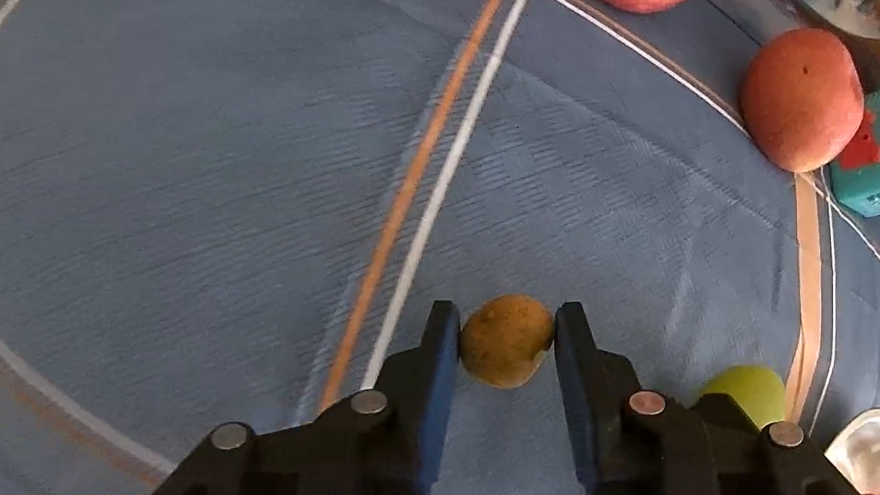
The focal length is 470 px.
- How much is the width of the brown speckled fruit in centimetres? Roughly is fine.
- Approximately 2 cm.
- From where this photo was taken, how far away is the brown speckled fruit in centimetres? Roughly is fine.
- It's about 11 cm away.
